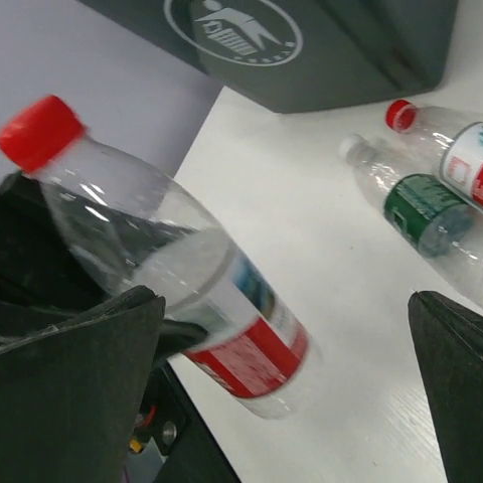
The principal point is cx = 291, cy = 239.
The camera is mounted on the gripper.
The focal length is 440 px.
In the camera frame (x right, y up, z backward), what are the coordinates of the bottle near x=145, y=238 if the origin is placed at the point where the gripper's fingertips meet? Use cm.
[-6.5, 1.8, -5.0]

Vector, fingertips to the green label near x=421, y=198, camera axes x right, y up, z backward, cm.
[11.7, 5.4, -23.6]

